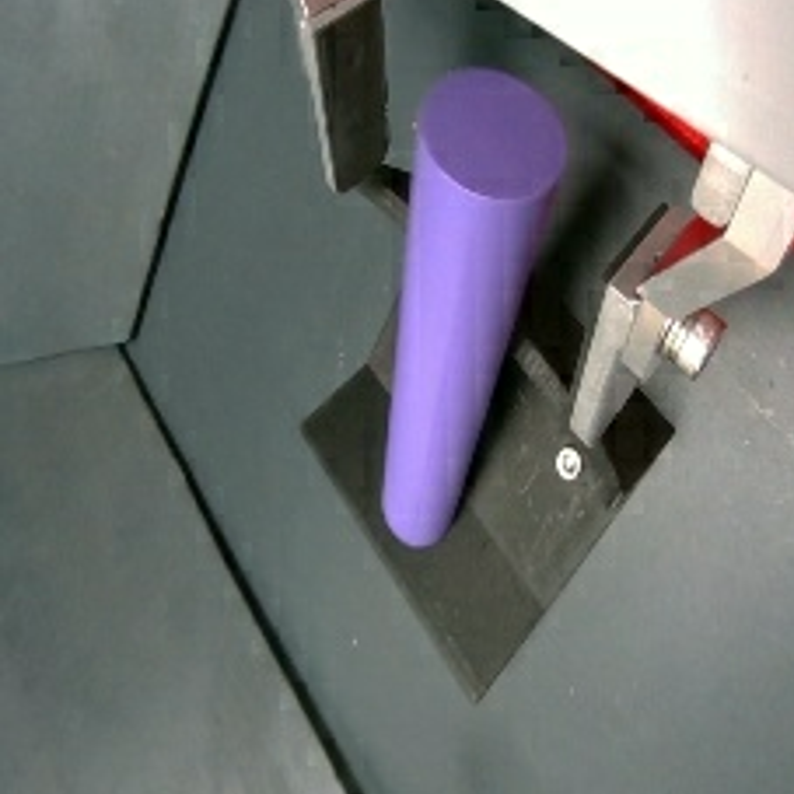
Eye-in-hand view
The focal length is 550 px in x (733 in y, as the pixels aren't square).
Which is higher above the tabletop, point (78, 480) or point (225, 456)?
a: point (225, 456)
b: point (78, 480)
b: point (78, 480)
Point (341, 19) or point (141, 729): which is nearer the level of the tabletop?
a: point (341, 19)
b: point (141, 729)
b: point (141, 729)
